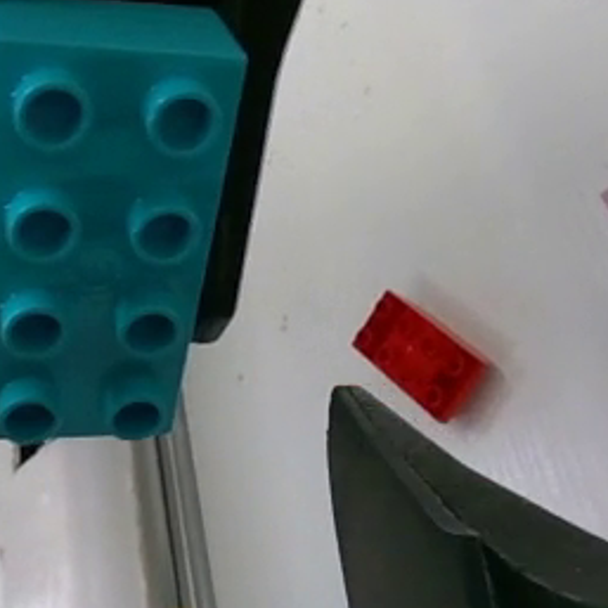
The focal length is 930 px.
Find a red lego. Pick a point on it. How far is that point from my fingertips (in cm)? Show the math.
Where the fingertips would meet: at (142, 401), depth ≈ 14.9 cm
Red lego: at (403, 341), depth ≈ 41.1 cm
Forward = object depth - fingertip depth = 41.1 - 14.9 = 26.2 cm
Right of the fingertips ≈ 10.5 cm
Down from the fingertips ≈ 0.7 cm
Distance = √(forward² + right² + down²) = √(26.2² + 10.5² + 0.7²) = 28.2 cm
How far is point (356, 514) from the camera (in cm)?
12.2
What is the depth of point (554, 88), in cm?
40.9
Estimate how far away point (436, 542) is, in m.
0.084
